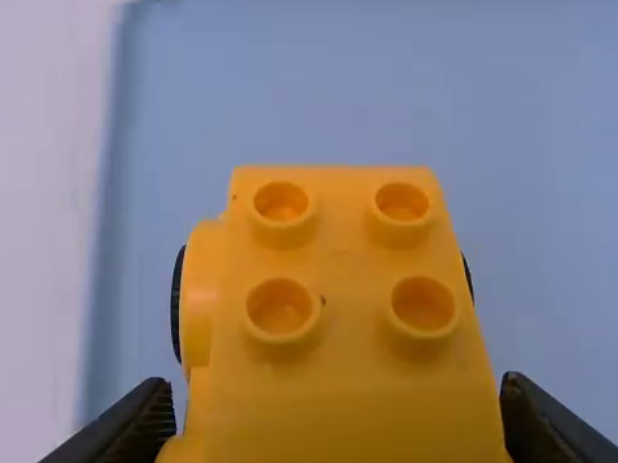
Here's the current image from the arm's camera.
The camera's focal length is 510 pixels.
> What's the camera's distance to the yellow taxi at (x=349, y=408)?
Maybe 6.2 cm.
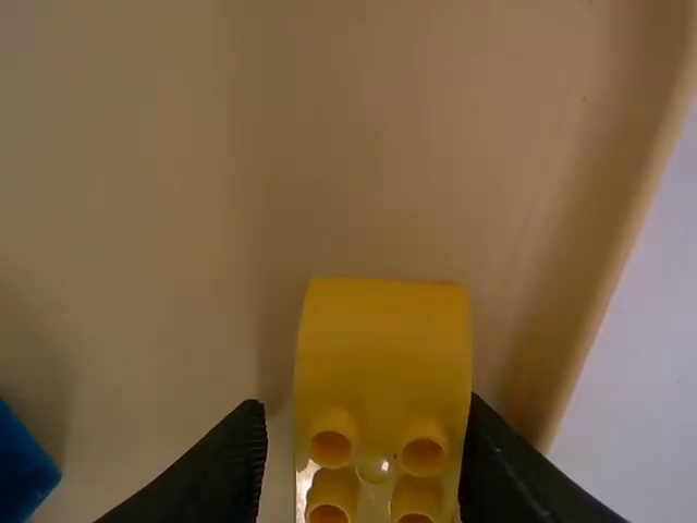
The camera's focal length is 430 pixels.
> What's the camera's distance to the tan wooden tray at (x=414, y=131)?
Maybe 8.4 cm.
